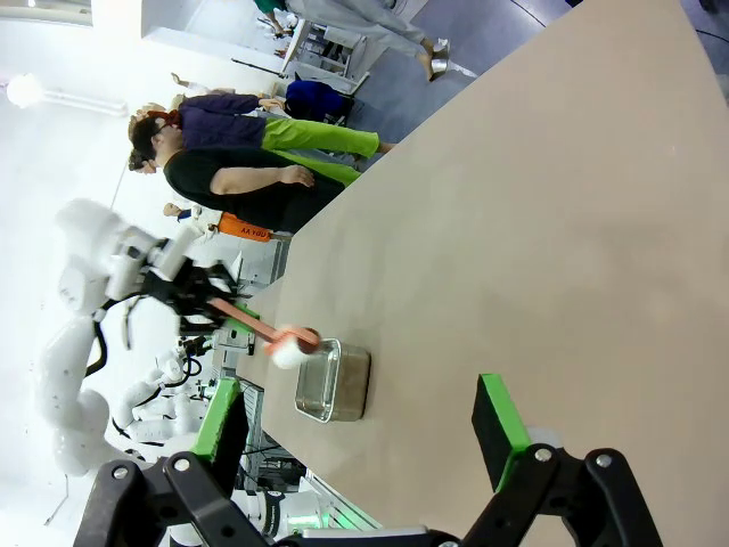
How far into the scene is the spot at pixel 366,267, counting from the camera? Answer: 27.7 in
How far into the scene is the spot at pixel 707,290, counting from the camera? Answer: 8.1 in
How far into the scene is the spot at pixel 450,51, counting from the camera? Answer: 93.7 in
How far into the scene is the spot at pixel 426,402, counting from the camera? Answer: 18.2 in
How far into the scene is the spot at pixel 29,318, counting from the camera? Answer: 140.6 in
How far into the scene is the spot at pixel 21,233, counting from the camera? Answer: 142.6 in
